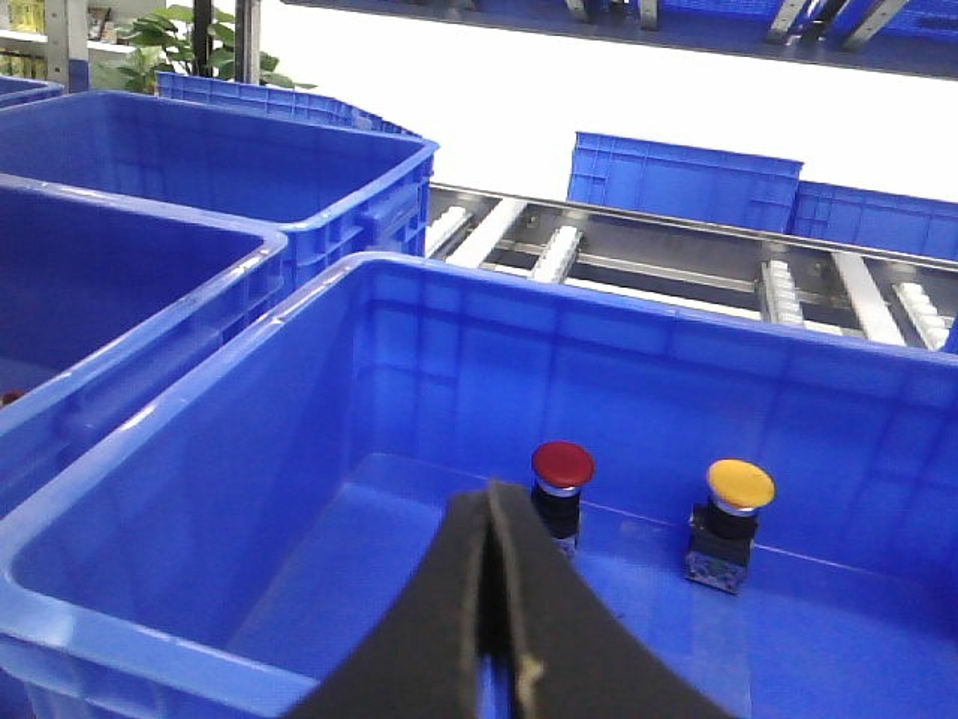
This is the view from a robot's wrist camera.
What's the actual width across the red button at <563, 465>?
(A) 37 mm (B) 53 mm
A
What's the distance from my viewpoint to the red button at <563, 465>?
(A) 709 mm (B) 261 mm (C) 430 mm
C
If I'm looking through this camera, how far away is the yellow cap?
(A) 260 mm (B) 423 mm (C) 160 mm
B
